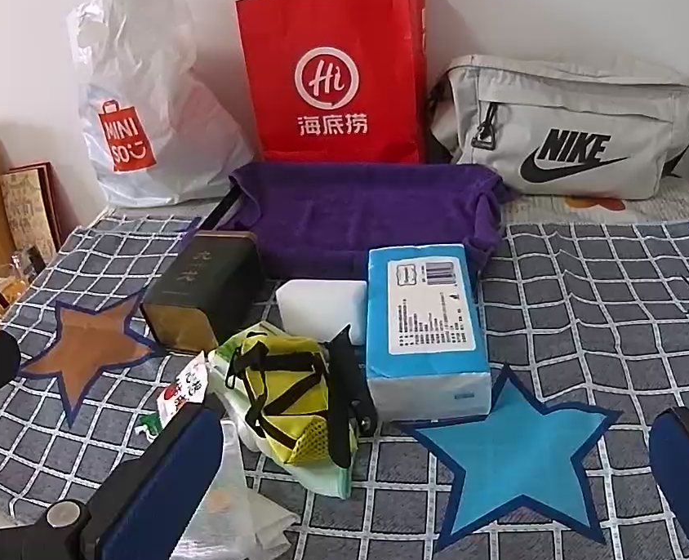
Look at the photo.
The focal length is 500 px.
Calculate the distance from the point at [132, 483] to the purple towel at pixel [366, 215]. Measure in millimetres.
552 millimetres

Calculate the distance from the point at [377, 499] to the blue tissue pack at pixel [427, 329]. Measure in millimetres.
132 millimetres

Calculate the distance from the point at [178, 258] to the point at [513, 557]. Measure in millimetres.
401 millimetres

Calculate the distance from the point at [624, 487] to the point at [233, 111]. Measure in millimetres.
746 millimetres

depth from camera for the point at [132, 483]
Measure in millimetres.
80 millimetres

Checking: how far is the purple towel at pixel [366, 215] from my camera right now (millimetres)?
616 millimetres

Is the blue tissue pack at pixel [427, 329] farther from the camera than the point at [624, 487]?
yes

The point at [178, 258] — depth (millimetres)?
492 millimetres

